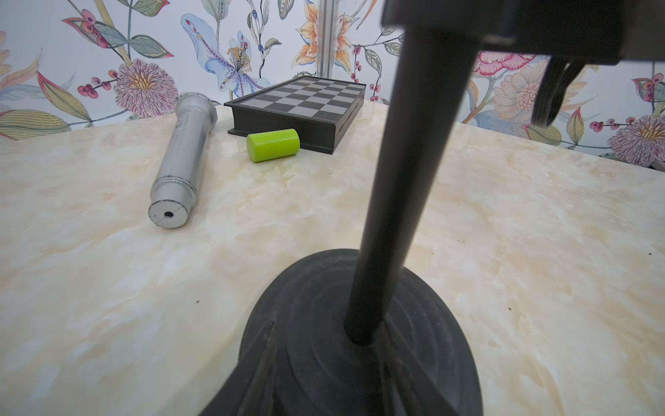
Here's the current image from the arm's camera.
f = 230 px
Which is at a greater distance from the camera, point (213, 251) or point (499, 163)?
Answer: Point (499, 163).
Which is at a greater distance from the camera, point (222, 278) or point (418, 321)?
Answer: Point (222, 278).
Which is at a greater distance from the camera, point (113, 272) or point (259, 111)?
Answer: Point (259, 111).
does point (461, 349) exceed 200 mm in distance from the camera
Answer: No.
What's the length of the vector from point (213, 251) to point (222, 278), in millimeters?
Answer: Approx. 26 mm.
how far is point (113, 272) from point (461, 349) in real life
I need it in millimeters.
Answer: Approx. 199 mm.
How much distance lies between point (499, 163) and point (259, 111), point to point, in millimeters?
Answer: Approx. 350 mm.
